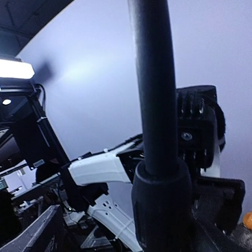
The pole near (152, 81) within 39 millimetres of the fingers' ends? No
